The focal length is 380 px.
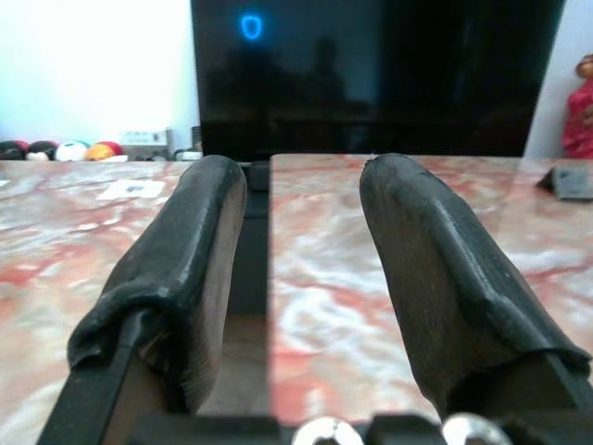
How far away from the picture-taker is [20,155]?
103.4 centimetres

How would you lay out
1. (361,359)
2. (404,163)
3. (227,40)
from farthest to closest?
(227,40)
(361,359)
(404,163)

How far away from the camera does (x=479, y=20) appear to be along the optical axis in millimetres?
946

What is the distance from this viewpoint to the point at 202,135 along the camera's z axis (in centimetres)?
107.0

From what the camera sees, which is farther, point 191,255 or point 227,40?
point 227,40

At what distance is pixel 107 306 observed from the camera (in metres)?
0.064

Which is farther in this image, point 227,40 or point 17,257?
point 227,40

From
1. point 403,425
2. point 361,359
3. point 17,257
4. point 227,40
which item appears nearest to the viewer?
point 403,425

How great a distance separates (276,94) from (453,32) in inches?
19.18

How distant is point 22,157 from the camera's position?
103.0 centimetres

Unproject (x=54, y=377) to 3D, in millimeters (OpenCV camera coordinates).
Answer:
(-159, 106, 246)

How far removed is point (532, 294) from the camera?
6.3 cm

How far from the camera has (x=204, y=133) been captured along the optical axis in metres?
1.067

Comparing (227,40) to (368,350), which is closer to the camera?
(368,350)

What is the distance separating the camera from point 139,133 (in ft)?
3.564

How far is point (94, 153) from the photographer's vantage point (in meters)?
1.014

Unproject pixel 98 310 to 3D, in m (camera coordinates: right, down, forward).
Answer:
(-0.034, 0.016, 0.065)

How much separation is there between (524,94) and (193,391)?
49.25 inches

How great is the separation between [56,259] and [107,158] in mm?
708

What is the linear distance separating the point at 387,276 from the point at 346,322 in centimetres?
22.0

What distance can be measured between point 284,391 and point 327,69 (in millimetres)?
921

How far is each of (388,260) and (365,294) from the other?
25.6 cm

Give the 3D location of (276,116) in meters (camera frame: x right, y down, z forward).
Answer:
(-0.050, -0.286, 1.050)
